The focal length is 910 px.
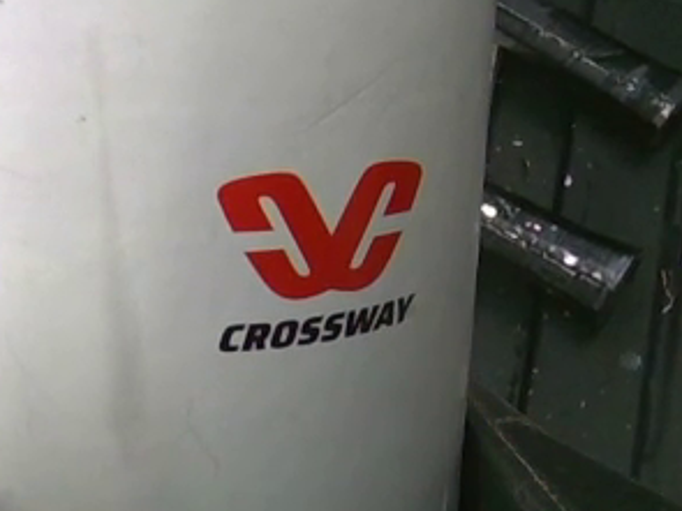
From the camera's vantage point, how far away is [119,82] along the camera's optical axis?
7.4cm

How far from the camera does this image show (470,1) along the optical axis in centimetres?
8.8

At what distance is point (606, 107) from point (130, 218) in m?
0.33

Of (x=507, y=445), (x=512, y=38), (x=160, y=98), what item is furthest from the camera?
(x=512, y=38)

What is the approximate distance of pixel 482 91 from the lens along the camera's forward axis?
0.10 metres

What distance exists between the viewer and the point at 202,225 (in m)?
0.08

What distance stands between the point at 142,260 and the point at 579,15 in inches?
14.59

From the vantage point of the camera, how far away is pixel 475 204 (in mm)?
100

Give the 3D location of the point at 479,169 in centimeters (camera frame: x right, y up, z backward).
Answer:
(1.5, 0.9, -9.9)

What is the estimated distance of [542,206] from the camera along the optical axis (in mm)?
388

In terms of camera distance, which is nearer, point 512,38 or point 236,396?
point 236,396

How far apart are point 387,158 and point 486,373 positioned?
0.28 meters

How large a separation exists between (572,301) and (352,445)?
0.26 m

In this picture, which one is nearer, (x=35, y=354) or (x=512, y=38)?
(x=35, y=354)

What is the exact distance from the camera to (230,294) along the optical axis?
8.1 cm

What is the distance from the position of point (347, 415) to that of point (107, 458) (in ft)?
0.08

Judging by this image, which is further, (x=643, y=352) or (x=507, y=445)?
(x=643, y=352)

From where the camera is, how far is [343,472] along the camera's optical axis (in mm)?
91

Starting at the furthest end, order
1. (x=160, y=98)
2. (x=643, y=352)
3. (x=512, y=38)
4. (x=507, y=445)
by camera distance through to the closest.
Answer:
(x=512, y=38)
(x=643, y=352)
(x=507, y=445)
(x=160, y=98)

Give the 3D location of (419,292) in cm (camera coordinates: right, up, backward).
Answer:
(0.8, -0.4, -9.2)

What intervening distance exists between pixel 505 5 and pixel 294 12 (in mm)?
334

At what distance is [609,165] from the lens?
37.7 centimetres

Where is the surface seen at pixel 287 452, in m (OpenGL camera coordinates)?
(-0.005, -0.019, -0.087)
